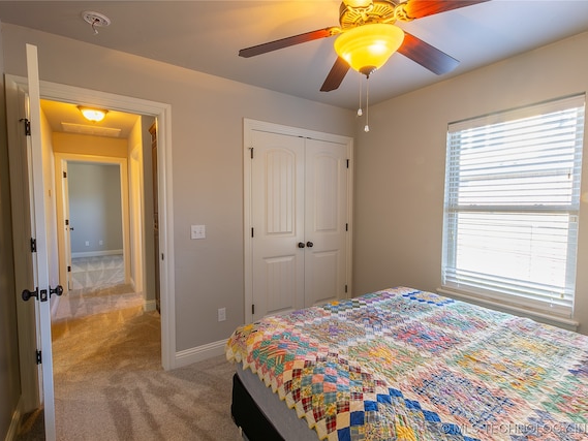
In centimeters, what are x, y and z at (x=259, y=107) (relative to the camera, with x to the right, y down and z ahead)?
(-33, -109, 286)

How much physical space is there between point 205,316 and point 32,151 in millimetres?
1763

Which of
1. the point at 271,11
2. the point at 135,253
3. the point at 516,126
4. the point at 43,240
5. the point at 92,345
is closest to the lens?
the point at 43,240

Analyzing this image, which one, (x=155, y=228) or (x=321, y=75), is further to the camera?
(x=155, y=228)

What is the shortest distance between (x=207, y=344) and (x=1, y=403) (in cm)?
133

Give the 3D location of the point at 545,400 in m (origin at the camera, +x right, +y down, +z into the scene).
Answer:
(0.87, 0.62, 1.01)

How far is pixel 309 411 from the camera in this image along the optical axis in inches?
41.5

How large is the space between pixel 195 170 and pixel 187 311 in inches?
47.8

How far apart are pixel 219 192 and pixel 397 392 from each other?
6.98ft

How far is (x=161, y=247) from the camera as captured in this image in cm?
247

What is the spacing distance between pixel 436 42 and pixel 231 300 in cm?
265

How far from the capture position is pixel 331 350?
4.40ft

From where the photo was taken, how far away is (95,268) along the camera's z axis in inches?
249

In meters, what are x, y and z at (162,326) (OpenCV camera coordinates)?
(-1.10, 0.89, 2.49)

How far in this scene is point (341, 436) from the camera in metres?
0.93

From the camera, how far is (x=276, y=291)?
3082 mm

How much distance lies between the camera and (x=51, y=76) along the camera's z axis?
2.00 meters

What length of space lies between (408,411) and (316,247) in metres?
2.43

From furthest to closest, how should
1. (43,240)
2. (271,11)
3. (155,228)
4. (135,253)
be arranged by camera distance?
(135,253) > (155,228) > (271,11) > (43,240)

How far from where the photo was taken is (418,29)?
1870 millimetres

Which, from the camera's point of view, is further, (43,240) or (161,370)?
(161,370)

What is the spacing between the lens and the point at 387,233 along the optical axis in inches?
127

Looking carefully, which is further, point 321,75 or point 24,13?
point 321,75
